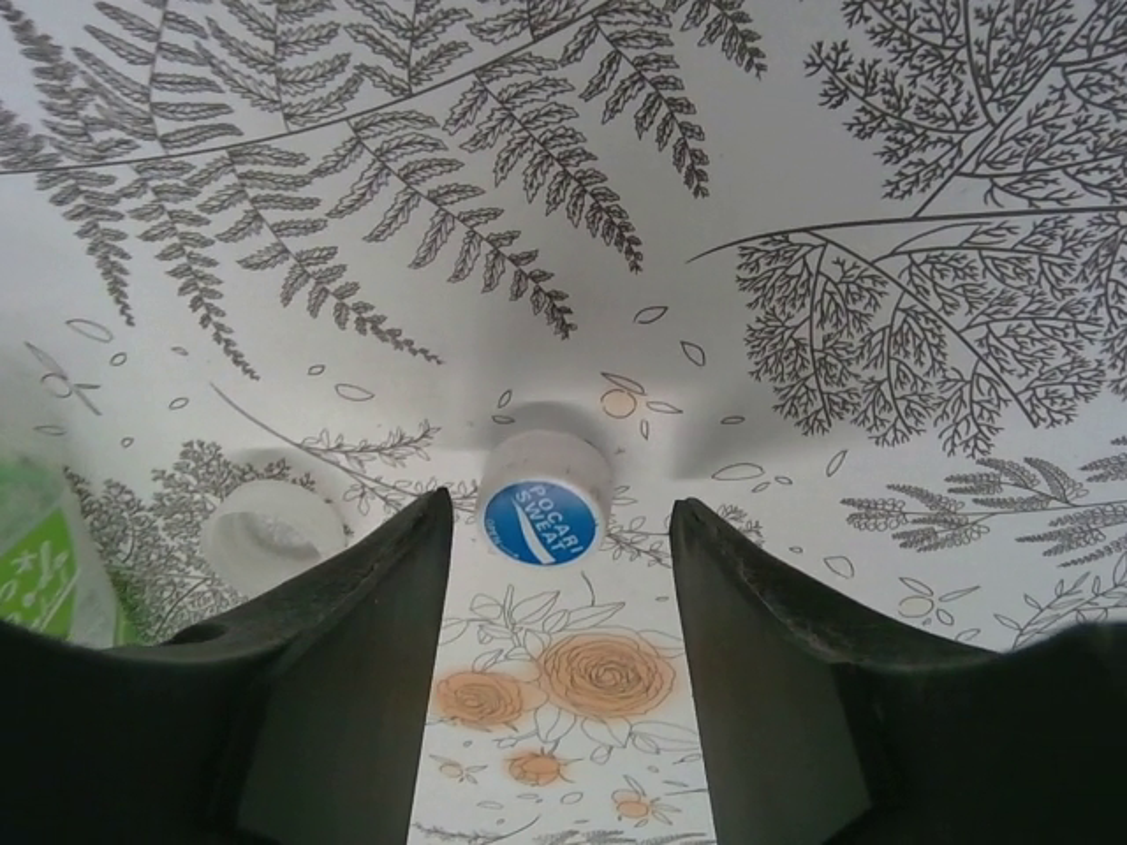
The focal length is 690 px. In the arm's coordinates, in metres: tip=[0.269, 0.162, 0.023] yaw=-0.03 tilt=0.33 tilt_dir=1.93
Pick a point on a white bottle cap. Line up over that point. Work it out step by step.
White bottle cap: at (546, 492)
Where the gripper would land: (558, 508)
Offset right in the image ≈ -0.002 m
Offset up in the image ≈ 0.006 m
Image right, in the arm's axes = (cos(yaw), sin(yaw)) = (cos(-0.03), sin(-0.03)) = (1.000, -0.030)
Image up, in the arm's axes = (-sin(yaw), cos(yaw)) = (0.030, 1.000)
Move = offset right × image right + offset up × image up = -0.002 × (1.000, -0.030) + 0.006 × (0.030, 1.000) = (-0.002, 0.006) m
New position = tip + move = (0.269, 0.162) + (-0.002, 0.006) = (0.267, 0.168) m
Length of the move = √((-0.002)² + 0.006²) = 0.006 m
Lined up before moving (within 0.02 m)? 0.006 < 0.02, so yes
